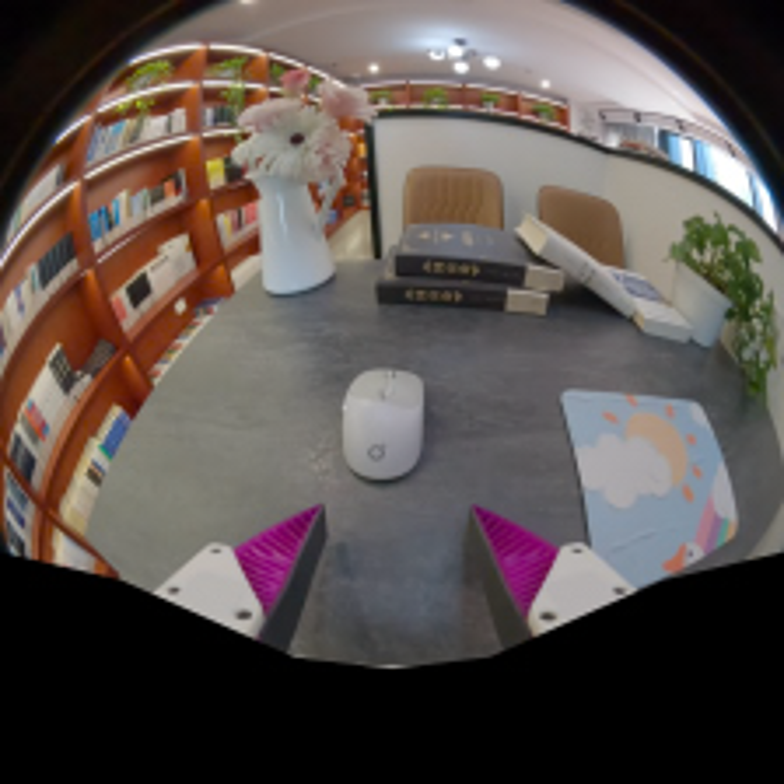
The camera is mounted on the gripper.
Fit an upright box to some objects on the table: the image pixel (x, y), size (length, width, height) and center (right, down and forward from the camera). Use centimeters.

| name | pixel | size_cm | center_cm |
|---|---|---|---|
| white computer mouse | [383, 411] | [9.0, 5.8, 4.0] | [-0.6, 2.3, 23.8] |

